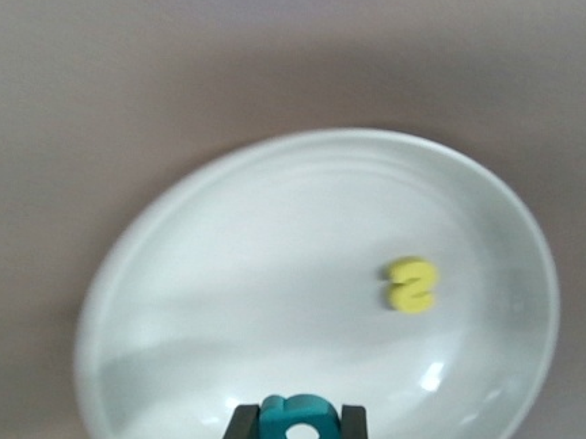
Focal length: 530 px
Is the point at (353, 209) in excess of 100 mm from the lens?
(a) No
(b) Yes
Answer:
b
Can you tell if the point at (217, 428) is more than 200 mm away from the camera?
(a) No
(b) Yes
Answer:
b
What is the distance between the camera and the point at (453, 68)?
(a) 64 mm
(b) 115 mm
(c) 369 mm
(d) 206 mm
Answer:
d
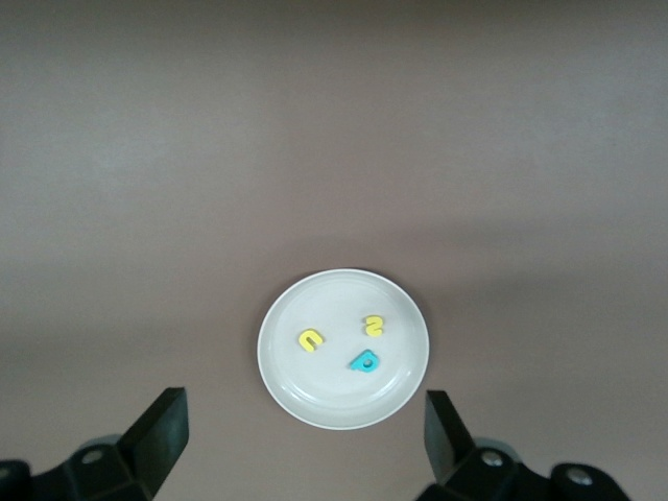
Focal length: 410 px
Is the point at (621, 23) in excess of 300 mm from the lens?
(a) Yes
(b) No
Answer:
a
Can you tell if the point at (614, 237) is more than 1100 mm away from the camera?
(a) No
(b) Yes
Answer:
a
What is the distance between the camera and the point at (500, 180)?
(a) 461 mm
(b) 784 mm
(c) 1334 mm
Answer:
a
